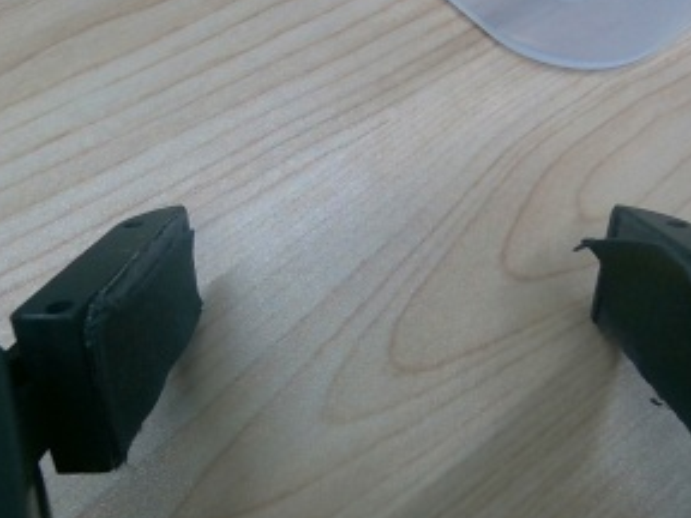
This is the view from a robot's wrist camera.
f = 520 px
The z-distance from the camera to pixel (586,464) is 4 in.
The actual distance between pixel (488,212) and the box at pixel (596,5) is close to 3 in.
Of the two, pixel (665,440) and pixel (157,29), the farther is pixel (157,29).
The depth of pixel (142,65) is 5 in.
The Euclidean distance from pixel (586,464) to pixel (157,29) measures 5 in.
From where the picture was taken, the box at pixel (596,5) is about 5 in away.
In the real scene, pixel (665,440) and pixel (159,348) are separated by 3 in, point to point.
